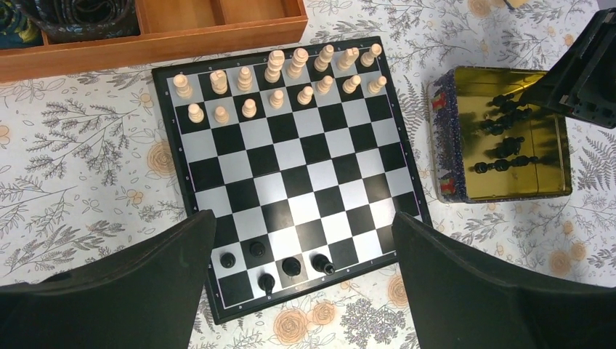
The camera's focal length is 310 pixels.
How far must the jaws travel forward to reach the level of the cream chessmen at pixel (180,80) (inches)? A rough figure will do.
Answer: 8
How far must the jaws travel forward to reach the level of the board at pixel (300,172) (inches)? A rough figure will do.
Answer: 6
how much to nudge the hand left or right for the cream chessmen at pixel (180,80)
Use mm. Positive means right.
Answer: -128
